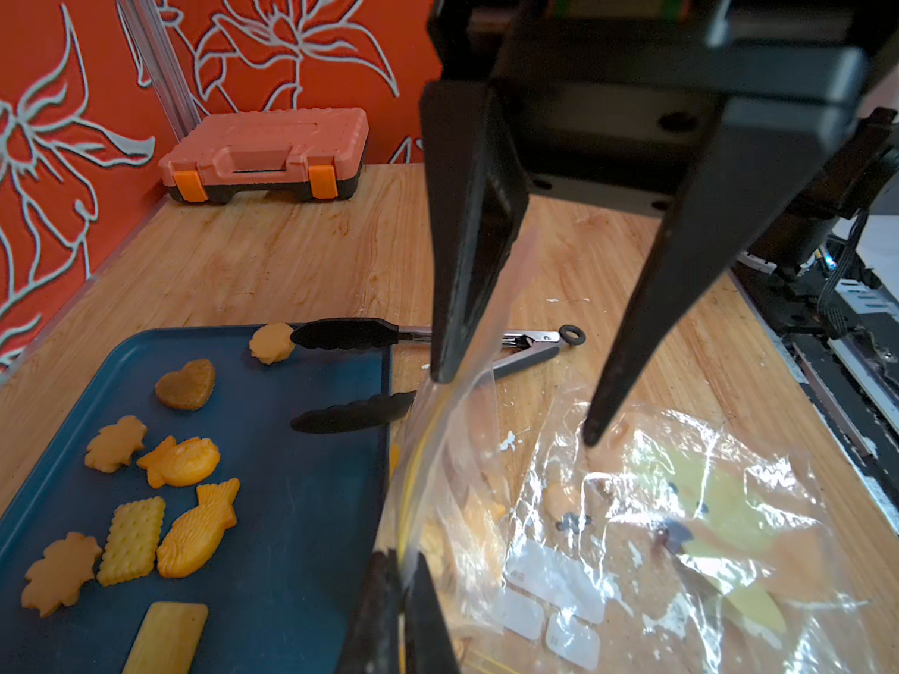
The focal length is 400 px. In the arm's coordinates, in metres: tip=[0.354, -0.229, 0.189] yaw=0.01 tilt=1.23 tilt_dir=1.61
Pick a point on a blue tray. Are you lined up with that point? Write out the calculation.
Blue tray: at (308, 494)
Going straight down, the gripper lands at: (436, 670)
Error right in the image ≈ -0.085 m
Error up in the image ≈ 0.094 m
Image right, in the arm's axes = (cos(yaw), sin(yaw)) = (cos(0.01), sin(0.01)) = (1.000, 0.010)
Image up, in the arm's axes = (-sin(yaw), cos(yaw)) = (-0.010, 1.000)
Move = error right × image right + error up × image up = -0.085 × (1.000, 0.010) + 0.094 × (-0.010, 1.000) = (-0.086, 0.093) m
Target = tip + move = (0.354, -0.229) + (-0.086, 0.093) = (0.268, -0.136) m
Distance to move = √((-0.086)² + 0.093²) = 0.127 m
Lined up (within 0.02 m)? 0.127 ≥ 0.02, so no
